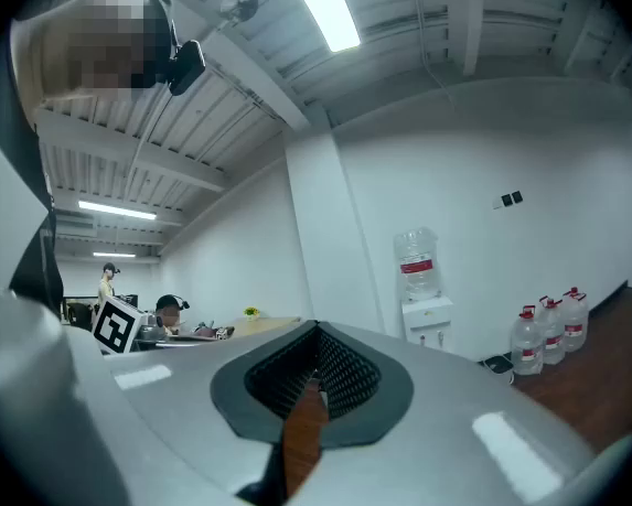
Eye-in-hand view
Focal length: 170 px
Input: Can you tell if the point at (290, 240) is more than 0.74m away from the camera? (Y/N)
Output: Y
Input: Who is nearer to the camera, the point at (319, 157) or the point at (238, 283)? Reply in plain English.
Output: The point at (319, 157) is the nearer one.
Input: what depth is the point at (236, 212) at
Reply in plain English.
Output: 2.24m from the camera.
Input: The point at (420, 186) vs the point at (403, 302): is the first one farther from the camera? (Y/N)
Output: Y
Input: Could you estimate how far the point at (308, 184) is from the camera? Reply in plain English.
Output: Approximately 1.46m.
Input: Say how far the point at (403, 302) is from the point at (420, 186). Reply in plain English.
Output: Around 0.97m, point to point.
